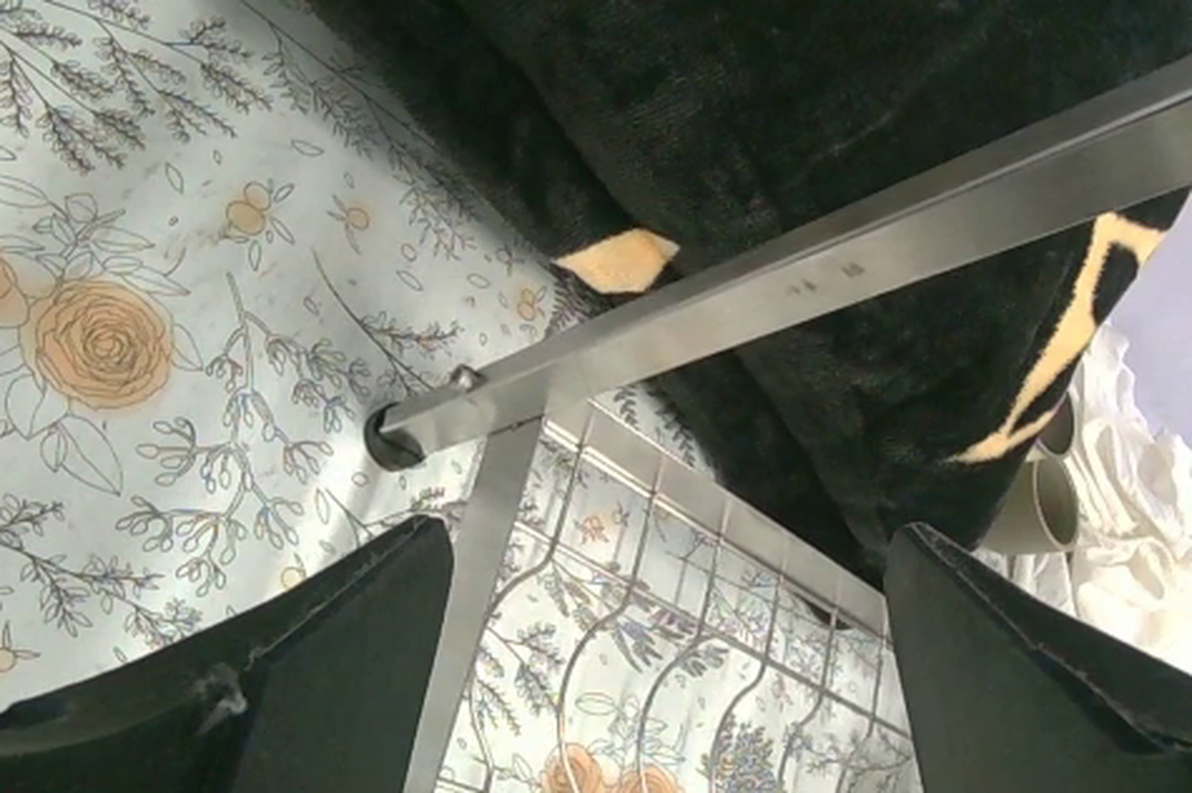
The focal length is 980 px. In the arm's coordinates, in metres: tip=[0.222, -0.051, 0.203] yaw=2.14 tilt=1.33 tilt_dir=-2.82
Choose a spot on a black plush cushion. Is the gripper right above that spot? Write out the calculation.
Black plush cushion: pixel (701, 28)
Where the gripper would land: (182, 653)
Offset right in the picture ≈ 0.069 m
Offset up in the picture ≈ 0.179 m
Picture right, in the arm's axes = (cos(yaw), sin(yaw)) = (cos(2.14), sin(2.14)) = (-0.539, 0.842)
Picture up, in the arm's axes = (-sin(yaw), cos(yaw)) = (-0.842, -0.539)
Move = offset right × picture right + offset up × picture up = 0.069 × (-0.539, 0.842) + 0.179 × (-0.842, -0.539) = (-0.188, -0.038) m
New position = tip + move = (0.222, -0.051) + (-0.188, -0.038) = (0.034, -0.089) m
Distance to move = √((-0.188)² + (-0.038)²) = 0.192 m
Lined up (within 0.02 m)? 0.192 ≥ 0.02, so no
